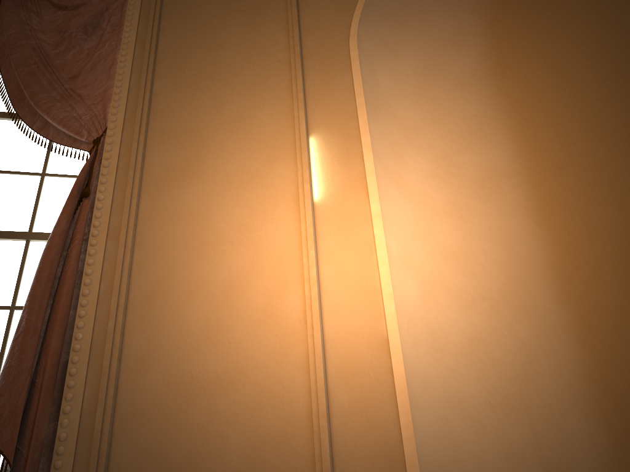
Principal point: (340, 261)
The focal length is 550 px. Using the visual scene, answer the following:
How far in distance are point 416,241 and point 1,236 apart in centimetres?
161

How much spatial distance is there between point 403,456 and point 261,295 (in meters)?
0.64

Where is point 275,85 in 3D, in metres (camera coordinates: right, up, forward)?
(-0.24, 0.66, 2.04)

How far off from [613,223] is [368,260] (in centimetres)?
78

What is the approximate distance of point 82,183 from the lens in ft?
6.66

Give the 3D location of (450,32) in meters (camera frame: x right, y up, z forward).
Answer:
(0.45, 0.93, 2.21)

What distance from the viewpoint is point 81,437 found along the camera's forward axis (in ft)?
5.18

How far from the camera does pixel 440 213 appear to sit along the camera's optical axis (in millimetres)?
1825

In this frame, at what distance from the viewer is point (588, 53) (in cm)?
189

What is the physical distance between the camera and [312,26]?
211 cm

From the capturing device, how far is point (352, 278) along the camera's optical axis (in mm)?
1545

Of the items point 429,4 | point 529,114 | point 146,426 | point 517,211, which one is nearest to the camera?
point 146,426

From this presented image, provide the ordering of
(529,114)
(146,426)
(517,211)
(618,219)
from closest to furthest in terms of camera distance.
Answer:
(146,426), (618,219), (517,211), (529,114)

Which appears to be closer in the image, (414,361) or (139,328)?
(414,361)

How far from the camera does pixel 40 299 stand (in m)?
1.73

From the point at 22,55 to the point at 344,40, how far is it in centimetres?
149

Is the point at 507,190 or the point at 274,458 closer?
the point at 274,458

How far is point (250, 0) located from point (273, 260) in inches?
51.8

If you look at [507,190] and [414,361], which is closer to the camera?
[414,361]

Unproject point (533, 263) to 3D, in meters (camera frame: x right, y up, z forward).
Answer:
(0.62, -0.01, 1.75)

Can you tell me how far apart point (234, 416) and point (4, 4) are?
239 centimetres

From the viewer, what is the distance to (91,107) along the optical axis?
89.2 inches

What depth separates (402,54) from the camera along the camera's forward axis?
215cm
